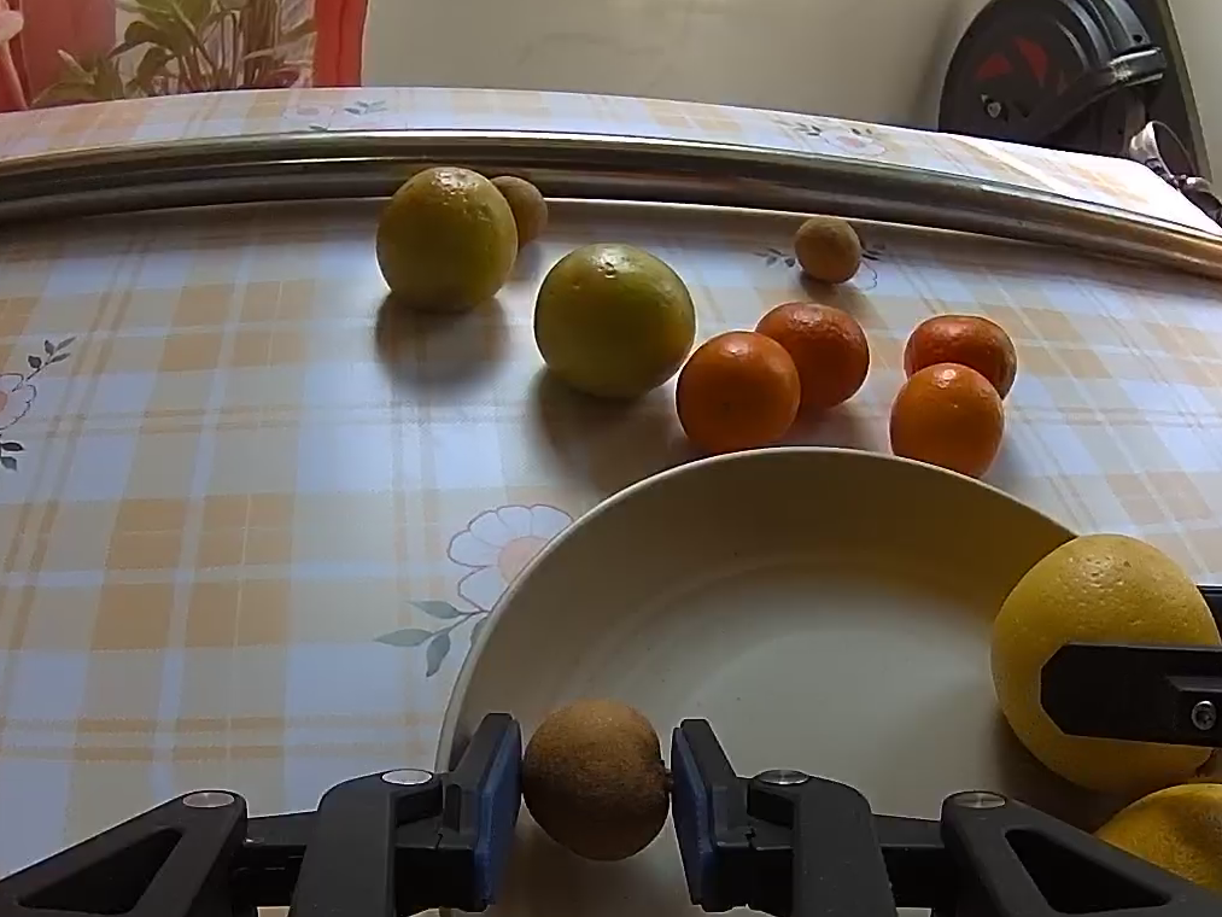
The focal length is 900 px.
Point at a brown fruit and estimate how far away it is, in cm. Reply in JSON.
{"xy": [590, 772], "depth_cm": 13.8}
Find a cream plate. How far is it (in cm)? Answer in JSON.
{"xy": [797, 599], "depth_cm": 21.8}
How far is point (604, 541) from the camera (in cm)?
19.8
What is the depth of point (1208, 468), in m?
0.301
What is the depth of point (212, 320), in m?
0.274
